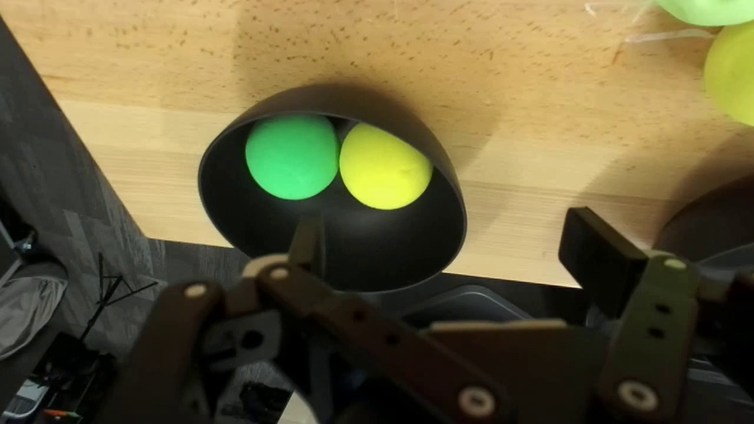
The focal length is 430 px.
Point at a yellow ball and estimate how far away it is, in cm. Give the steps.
Pixel: (386, 169)
Edges: (342, 147), (420, 194)
Size in the image = √((420 - 342)² + (194 - 147)²) = 91 px
Real size ≈ 5.6 cm
Distance from the camera = focal length × real size / size in the image = 430 × 5.6 / 91 = 26.5 cm
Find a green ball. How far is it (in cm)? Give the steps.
Pixel: (291, 143)
Edges: (245, 157), (337, 157)
Size in the image = 337 - 245 = 92 px
Real size ≈ 5.5 cm
Distance from the camera = focal length × real size / size in the image = 430 × 5.5 / 92 = 25.7 cm
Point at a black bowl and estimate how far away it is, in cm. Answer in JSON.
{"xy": [391, 248], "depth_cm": 34.1}
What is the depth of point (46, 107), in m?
1.503
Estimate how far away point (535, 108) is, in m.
0.265
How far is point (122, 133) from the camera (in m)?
0.333
